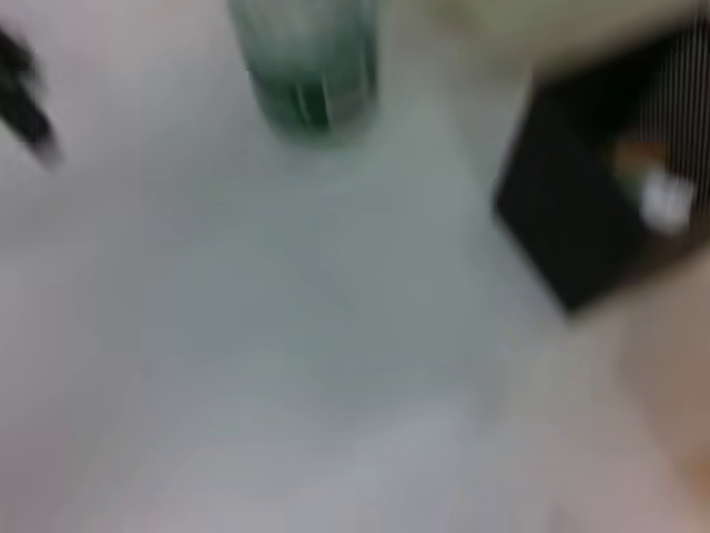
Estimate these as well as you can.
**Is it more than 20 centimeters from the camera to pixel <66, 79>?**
yes

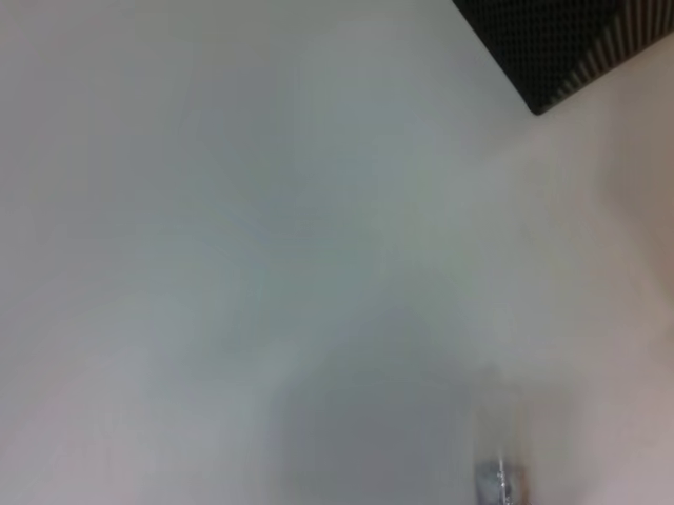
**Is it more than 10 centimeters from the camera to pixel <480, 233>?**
yes

